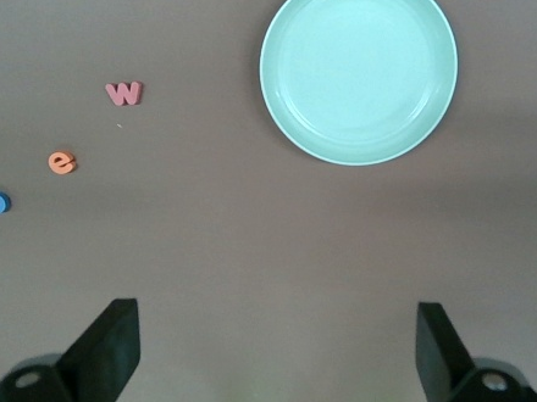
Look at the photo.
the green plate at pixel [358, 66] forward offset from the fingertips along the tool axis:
34.2 cm
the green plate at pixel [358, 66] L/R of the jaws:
right
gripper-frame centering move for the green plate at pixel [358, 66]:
right 6.1 cm, then up 9.8 cm
